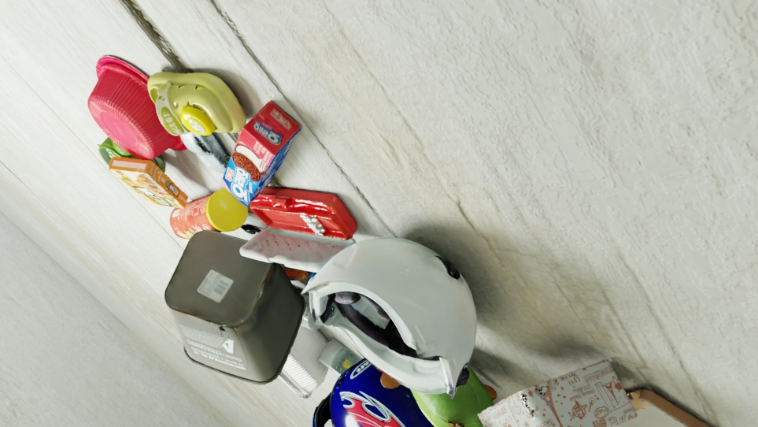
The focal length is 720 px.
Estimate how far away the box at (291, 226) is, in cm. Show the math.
Opposite edges: (244, 244), (352, 243)
Actual span across the view ≈ 15.7 cm
Span in the image = √((352 - 244)² + (244 - 243)²) = 108 px
Depth = focal length · actual span / span in the image = 720 · 15.7 / 108 = 104.7 cm
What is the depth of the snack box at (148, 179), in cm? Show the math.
Opposite edges: (118, 157), (181, 208)
Actual span across the view ≈ 13.7 cm
Span in the image = √((181 - 118)² + (208 - 157)²) = 81 px
Depth = focal length · actual span / span in the image = 720 · 13.7 / 81 = 121.8 cm
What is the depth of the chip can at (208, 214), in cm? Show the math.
Opposite edges: (174, 233), (243, 205)
Actual span across the view ≈ 13.3 cm
Span in the image = √((243 - 174)² + (233 - 205)²) = 74 px
Depth = focal length · actual span / span in the image = 720 · 13.3 / 74 = 129.4 cm
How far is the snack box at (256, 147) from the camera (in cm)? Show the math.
Opposite edges: (282, 109), (232, 194)
Actual span across the view ≈ 13.5 cm
Span in the image = √((282 - 232)² + (194 - 109)²) = 99 px
Depth = focal length · actual span / span in the image = 720 · 13.5 / 99 = 98.2 cm
